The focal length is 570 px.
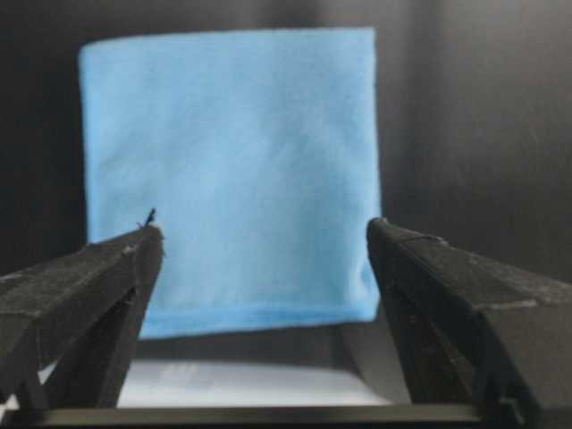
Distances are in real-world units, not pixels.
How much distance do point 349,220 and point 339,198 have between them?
1.2 cm

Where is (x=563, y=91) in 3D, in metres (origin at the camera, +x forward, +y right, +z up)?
(0.310, 0.158, 0.065)

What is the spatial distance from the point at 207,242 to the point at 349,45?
0.404ft

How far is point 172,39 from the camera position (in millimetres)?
292

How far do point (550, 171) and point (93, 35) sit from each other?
0.852 ft

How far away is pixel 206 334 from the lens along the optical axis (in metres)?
0.298

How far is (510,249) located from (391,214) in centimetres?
6.7

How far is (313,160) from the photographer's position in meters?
0.284

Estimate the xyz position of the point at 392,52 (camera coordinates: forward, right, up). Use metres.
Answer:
(0.311, 0.064, 0.087)

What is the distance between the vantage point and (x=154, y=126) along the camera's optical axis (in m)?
0.290

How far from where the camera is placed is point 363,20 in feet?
1.023

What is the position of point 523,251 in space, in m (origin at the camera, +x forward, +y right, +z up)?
(0.303, 0.132, -0.022)

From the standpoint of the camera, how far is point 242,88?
28.9cm

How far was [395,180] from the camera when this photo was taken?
306 millimetres

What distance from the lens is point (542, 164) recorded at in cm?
30.7

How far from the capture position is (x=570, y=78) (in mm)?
311

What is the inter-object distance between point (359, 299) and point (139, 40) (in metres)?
0.173

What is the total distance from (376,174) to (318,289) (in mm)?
65
